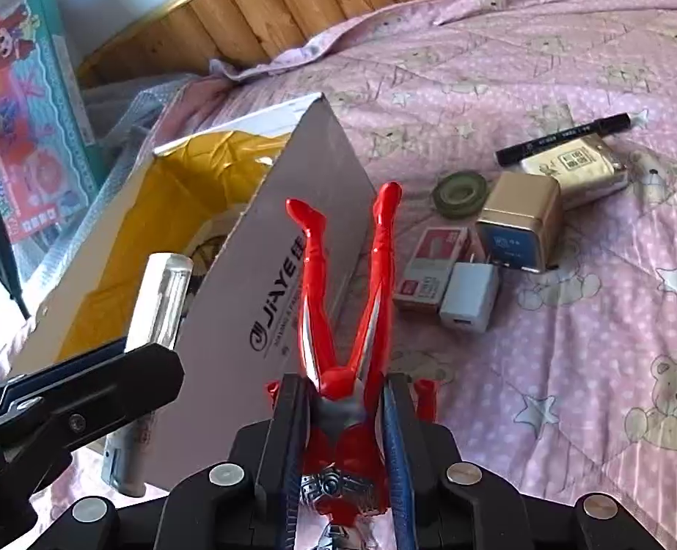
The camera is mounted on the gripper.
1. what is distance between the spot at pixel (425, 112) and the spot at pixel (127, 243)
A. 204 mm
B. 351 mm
B.
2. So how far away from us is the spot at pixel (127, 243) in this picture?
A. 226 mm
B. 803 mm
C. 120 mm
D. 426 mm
D.
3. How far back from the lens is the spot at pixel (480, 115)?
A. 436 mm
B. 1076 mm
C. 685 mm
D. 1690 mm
A.
